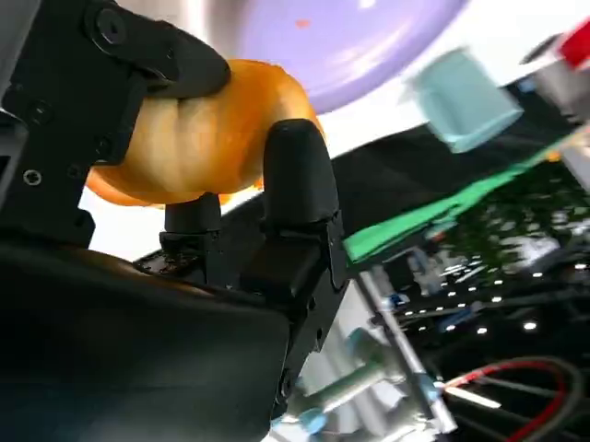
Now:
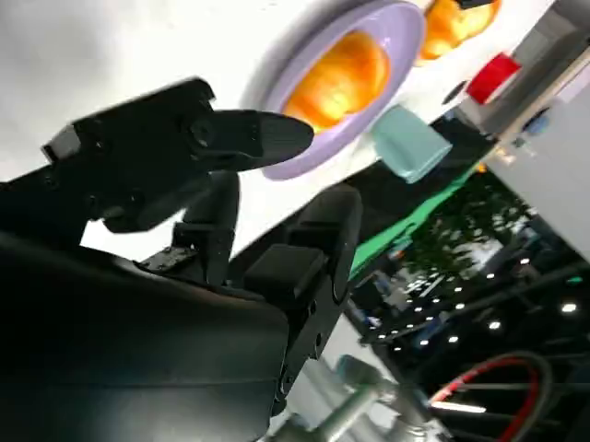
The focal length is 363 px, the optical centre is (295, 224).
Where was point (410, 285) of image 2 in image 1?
[448, 269]
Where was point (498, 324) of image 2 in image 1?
[534, 326]
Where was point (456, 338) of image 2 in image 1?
[485, 330]
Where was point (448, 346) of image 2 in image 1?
[475, 336]
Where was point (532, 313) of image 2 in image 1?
[574, 322]
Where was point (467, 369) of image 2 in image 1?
[491, 363]
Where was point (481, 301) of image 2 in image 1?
[521, 299]
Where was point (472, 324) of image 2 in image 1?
[505, 320]
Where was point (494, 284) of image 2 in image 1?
[539, 284]
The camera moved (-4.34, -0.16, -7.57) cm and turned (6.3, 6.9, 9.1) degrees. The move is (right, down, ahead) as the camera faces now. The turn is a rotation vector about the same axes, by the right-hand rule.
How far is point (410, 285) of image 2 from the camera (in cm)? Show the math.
Same point in image 1: (448, 269)
Lens distortion: small
Without the rotation = (448, 269) rotated by (-6.3, -6.9, -9.1) degrees = (409, 286)
Disparity in x = 409 - 410 = -1 px, too small to triangulate
Depth by eye ≈ 437.1 cm
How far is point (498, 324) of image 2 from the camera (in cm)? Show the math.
Same point in image 1: (534, 326)
Lens distortion: small
Without the rotation = (534, 326) rotated by (-6.3, -6.9, -9.1) degrees = (497, 327)
Disparity in y = 327 - 324 = 3 px, too small to triangulate
Depth by eye ≈ 433.9 cm
